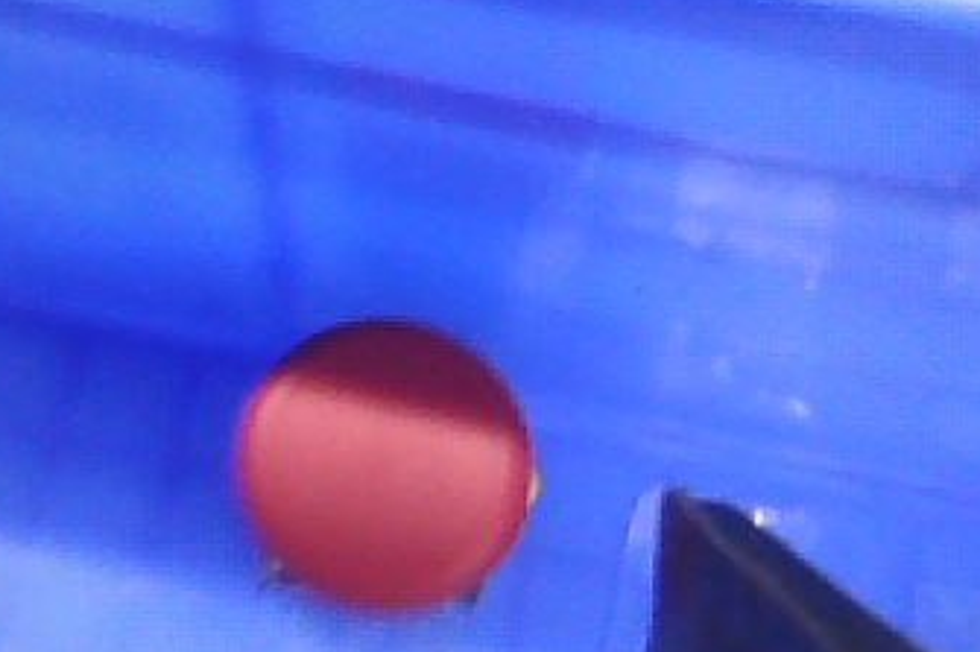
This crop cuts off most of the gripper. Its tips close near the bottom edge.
For the fingertips to be even with the red button, the arm must advance 2.4 inches.
In the photo, the red button is found to the right of the gripper.
